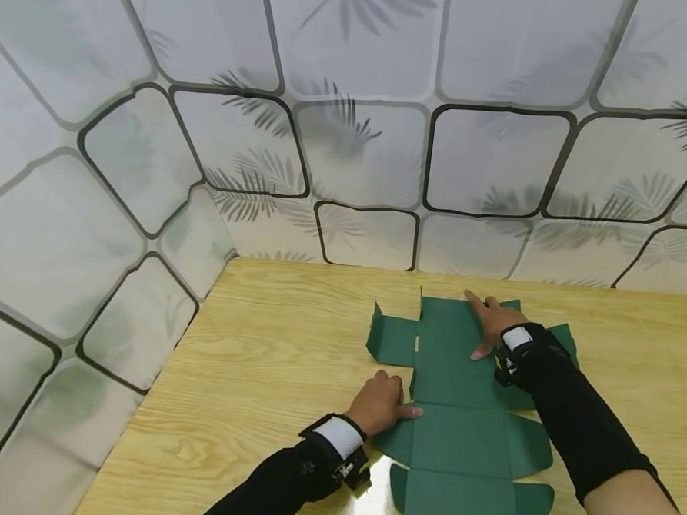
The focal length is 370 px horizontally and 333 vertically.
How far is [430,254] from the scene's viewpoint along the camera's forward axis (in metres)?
0.702

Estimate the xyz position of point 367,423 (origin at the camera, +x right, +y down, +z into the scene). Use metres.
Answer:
(0.030, 0.230, 0.462)

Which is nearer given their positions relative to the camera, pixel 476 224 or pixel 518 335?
pixel 518 335

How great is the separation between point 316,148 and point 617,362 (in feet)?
2.094

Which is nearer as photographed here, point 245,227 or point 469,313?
point 469,313

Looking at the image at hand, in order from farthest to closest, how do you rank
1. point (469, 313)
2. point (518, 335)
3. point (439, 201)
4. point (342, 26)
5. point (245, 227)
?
point (245, 227) → point (469, 313) → point (439, 201) → point (518, 335) → point (342, 26)

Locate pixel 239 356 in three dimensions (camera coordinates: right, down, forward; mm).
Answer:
(-176, 188, 658)

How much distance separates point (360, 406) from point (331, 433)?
0.060m

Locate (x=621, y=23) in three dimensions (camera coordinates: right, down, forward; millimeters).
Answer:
(302, -284, 369)

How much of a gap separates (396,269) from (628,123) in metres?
0.472

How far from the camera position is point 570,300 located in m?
0.685

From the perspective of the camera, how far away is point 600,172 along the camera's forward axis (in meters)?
0.511

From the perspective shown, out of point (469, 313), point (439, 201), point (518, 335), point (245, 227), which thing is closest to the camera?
point (518, 335)

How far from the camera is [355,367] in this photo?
62.1 cm

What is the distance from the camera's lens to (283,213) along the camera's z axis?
0.699 m

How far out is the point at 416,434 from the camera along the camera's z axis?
539 mm

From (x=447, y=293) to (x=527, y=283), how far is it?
0.170m

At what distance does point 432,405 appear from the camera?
0.565 metres

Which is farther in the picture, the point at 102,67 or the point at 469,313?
the point at 469,313

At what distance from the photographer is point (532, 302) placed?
691 millimetres

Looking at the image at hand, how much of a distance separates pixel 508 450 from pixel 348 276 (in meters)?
0.434

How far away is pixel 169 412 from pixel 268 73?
56.3cm

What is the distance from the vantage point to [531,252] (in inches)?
25.39
